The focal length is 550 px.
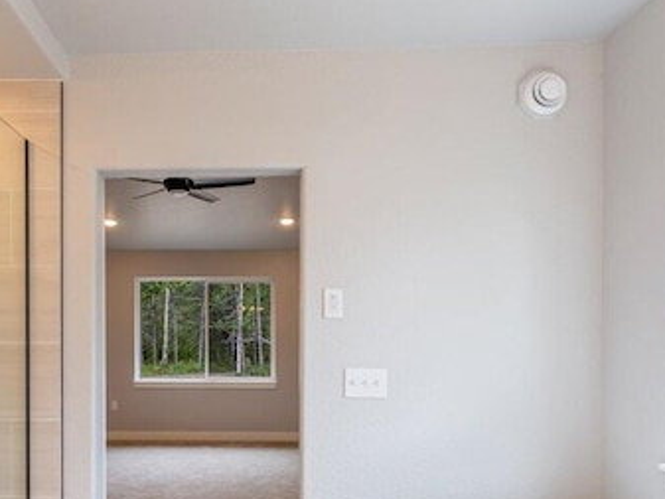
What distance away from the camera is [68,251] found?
2086 mm

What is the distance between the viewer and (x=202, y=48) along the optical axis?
7.34ft

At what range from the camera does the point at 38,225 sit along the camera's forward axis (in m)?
2.08

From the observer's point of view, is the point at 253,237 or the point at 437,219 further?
the point at 253,237

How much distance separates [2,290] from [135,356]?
492 cm

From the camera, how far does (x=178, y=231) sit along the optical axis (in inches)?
231

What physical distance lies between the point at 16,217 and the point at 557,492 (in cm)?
239

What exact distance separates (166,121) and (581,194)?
5.44ft

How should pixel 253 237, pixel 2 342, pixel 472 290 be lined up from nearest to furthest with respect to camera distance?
pixel 2 342, pixel 472 290, pixel 253 237

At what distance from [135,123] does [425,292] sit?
4.41ft

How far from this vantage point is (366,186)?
7.50 ft

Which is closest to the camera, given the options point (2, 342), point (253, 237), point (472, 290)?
point (2, 342)

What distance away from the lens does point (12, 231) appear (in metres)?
2.03

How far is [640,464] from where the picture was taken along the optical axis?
6.83ft

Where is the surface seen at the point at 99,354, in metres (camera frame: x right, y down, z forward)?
(-0.98, 0.44, 2.15)

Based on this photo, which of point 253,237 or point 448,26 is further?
point 253,237

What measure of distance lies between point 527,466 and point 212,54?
2056 millimetres

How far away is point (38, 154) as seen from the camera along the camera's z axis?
2.12m

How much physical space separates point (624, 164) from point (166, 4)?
175 centimetres

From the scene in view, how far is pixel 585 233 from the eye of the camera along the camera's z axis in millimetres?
2383

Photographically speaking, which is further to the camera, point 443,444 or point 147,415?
point 147,415

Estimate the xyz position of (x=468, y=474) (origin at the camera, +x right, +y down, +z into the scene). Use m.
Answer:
(0.52, 0.89, 2.20)

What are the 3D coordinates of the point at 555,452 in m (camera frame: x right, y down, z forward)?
(0.85, 0.81, 2.26)
